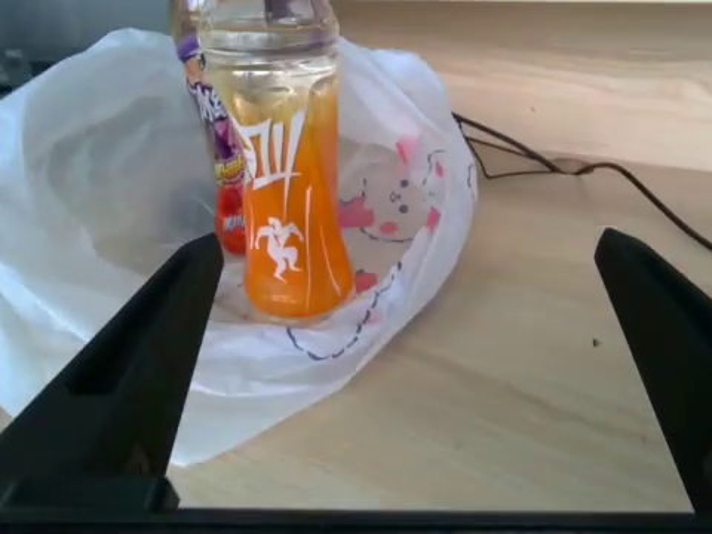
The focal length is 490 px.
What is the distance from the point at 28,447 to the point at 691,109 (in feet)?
1.881

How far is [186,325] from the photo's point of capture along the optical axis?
0.326ft

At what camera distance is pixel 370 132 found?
0.388 meters

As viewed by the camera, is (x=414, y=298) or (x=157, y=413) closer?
(x=157, y=413)

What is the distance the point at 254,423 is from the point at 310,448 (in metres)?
0.030

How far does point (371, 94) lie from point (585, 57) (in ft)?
0.839

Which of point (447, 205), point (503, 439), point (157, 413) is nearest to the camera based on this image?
point (157, 413)

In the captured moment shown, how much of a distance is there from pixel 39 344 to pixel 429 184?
0.820 feet

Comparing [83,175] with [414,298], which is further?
[83,175]

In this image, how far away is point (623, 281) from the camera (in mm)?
111

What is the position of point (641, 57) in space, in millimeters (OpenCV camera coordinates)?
(279, -206, 455)

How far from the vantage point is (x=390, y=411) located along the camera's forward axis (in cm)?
25.4

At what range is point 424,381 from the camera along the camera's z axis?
0.270 metres

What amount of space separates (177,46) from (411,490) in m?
0.290

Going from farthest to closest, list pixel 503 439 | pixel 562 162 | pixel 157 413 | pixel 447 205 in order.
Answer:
pixel 562 162, pixel 447 205, pixel 503 439, pixel 157 413

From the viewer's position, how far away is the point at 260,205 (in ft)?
0.807

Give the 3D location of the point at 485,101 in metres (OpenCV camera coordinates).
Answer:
(0.149, -0.189, 0.543)

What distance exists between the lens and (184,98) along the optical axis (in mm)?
369

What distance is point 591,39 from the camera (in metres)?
0.466

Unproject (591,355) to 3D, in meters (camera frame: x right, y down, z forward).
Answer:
(0.139, 0.052, 0.279)

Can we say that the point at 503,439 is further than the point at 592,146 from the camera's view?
No

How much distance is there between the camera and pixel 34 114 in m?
0.273

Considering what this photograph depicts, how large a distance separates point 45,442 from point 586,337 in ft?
0.954
